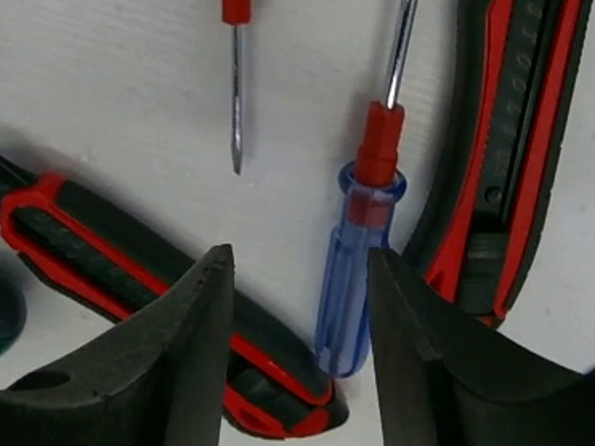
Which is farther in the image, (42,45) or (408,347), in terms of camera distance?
(42,45)

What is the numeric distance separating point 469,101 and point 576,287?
9.5 centimetres

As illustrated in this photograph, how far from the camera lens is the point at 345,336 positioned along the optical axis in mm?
221

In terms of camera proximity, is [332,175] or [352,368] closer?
[332,175]

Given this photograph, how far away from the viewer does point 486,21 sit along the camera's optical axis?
15.7cm

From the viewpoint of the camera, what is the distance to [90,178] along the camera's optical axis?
0.643 feet

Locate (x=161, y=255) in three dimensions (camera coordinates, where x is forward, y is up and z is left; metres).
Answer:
(0.202, -0.010, 0.043)

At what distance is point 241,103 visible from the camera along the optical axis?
18.2 cm

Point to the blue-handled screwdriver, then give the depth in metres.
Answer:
(350, 273), 0.203 metres

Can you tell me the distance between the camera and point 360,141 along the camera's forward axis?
0.628ft

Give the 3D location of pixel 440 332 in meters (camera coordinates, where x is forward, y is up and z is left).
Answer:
(0.094, -0.016, -0.021)

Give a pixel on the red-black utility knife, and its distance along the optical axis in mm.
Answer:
(523,97), 171 mm

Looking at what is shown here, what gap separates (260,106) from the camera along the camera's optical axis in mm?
184

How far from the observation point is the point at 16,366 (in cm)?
24.1

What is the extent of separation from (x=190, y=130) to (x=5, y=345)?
0.291 feet

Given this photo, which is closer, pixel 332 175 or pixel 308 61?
pixel 308 61

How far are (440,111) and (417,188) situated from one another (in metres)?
0.027

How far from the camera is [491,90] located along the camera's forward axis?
0.546 feet

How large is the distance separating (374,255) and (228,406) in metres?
0.119
